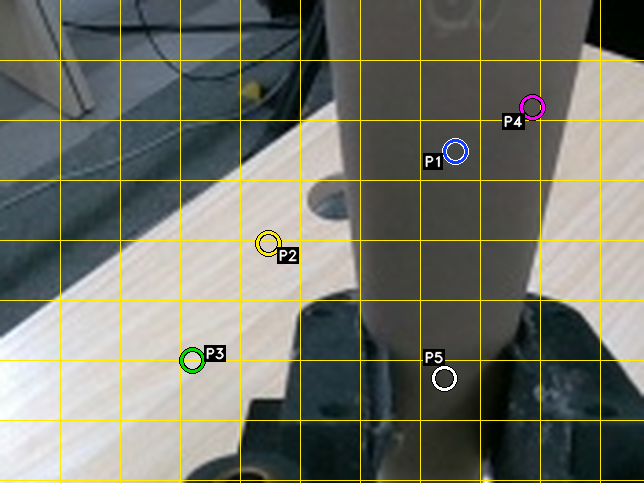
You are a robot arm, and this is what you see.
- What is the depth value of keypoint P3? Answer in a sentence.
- Keypoint P3 appears at a camera distance of 0.466 metres.
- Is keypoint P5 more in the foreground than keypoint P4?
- no
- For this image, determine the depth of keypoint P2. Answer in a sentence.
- Keypoint P2 is at a depth of 0.528 metres.
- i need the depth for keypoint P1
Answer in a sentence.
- Measured from the camera, keypoint P1 is 0.071 metres away.
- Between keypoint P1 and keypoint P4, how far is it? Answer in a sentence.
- The actual distance between keypoint P4 and keypoint P1 is close to 0.008 metres.
